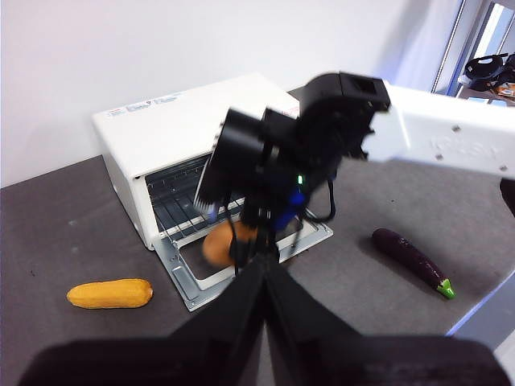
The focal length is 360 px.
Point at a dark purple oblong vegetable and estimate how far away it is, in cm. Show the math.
Position in the image: (389, 241)
Endpoints: (410, 269), (422, 252)
Apparent size = √((422 − 410)² + (269 − 252)²) = 21 px
True size ≈ 3.7 cm
Distance = focal length × true size / apparent size = 360 × 3.7 / 21 = 63.4 cm
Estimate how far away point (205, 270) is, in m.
0.66
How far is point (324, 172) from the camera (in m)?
0.38
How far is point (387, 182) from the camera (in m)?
0.84
